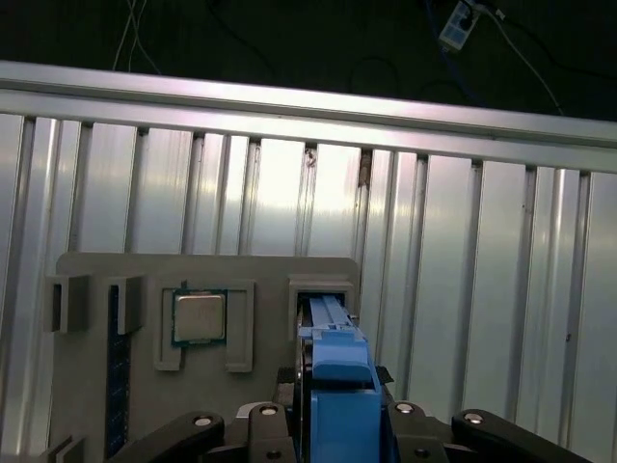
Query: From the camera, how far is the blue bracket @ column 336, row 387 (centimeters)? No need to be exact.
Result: 12 centimeters, roughly.
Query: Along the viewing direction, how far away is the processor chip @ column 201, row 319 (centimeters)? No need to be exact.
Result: Looks like 25 centimeters.
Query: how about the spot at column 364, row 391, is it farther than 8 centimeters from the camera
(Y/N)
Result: Y.
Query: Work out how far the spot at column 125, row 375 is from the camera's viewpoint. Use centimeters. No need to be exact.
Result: About 25 centimeters.
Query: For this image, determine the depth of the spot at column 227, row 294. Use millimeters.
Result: 255 millimeters, roughly.
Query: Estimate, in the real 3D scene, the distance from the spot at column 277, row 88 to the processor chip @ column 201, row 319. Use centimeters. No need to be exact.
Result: roughly 17 centimeters
